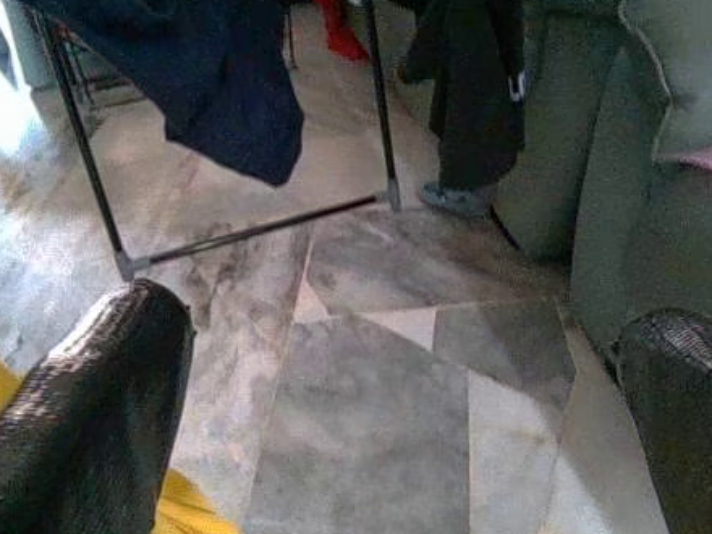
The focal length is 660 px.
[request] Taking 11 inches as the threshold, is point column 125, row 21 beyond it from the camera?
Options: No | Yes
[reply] Yes
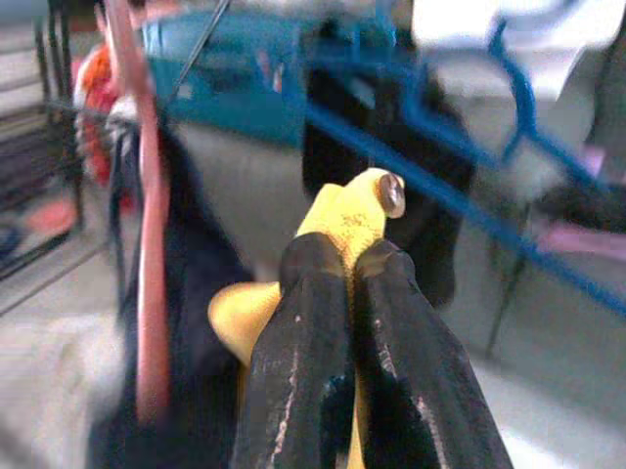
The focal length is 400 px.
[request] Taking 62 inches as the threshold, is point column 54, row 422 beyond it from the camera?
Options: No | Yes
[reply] No
